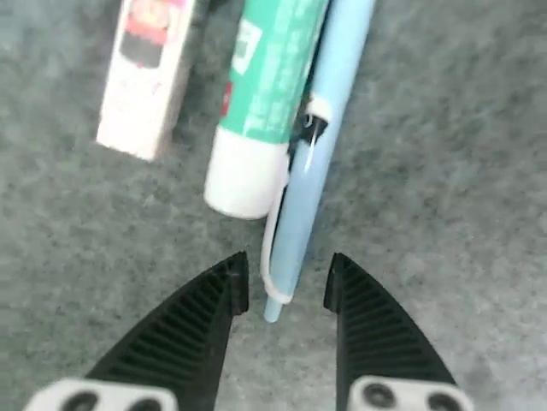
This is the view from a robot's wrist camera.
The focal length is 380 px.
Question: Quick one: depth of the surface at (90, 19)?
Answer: 0.11 meters, roughly.

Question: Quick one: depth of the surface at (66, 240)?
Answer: 0.13 meters, roughly.

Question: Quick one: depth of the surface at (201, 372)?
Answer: 0.09 meters, roughly.

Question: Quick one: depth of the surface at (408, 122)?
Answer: 0.12 meters, roughly.

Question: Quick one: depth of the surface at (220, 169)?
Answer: 0.11 meters, roughly.

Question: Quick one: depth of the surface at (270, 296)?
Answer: 0.14 meters, roughly.

